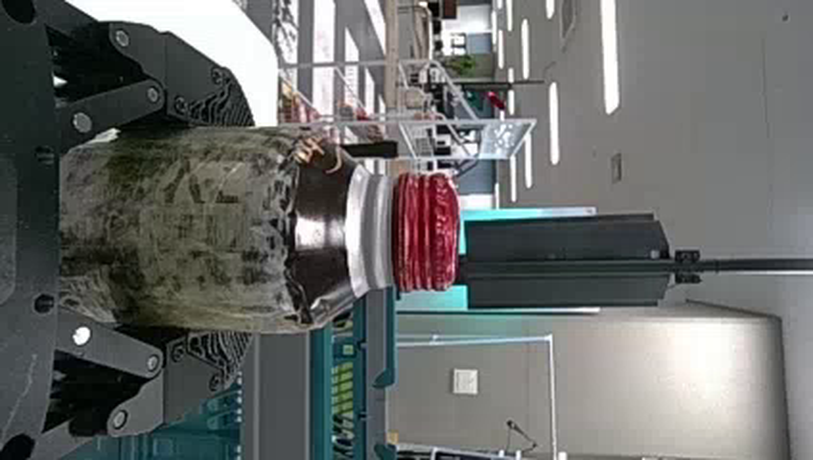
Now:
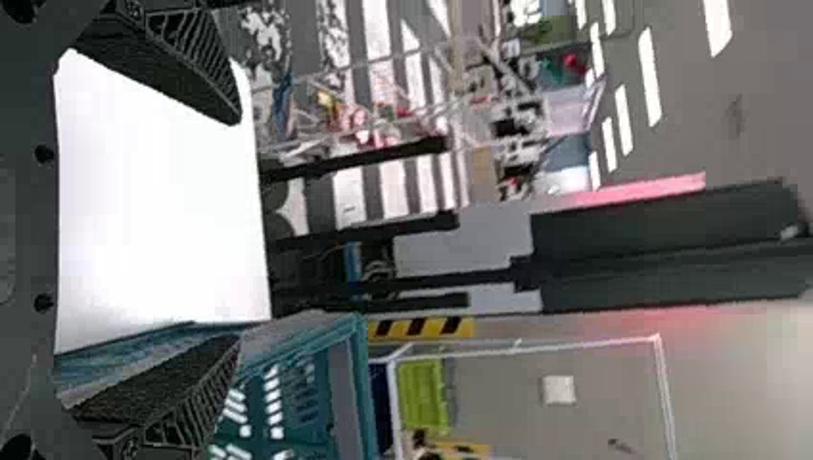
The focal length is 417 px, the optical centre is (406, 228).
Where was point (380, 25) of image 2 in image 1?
[327, 31]
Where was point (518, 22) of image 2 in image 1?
[446, 51]
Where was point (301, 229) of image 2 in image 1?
hidden
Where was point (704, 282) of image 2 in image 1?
[594, 288]
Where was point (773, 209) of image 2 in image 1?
[645, 235]
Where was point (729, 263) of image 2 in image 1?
[613, 273]
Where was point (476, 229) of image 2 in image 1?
hidden
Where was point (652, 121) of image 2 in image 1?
[554, 161]
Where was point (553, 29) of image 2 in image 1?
[477, 65]
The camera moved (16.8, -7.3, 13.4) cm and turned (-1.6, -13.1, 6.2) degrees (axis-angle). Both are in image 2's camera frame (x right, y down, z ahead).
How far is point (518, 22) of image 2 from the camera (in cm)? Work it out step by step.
Match in image 1: (446, 51)
Lens distortion: small
Without the rotation = (446, 51) rotated by (1.6, 13.1, -6.2) degrees = (525, 20)
Shift in x = 525 − 518 = 7 px, too small to triangulate
Estimated depth ≈ 802.6 cm
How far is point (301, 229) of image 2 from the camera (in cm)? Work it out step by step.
Match in image 1: hidden, so can't triangulate
Estimated depth ≈ 221.7 cm
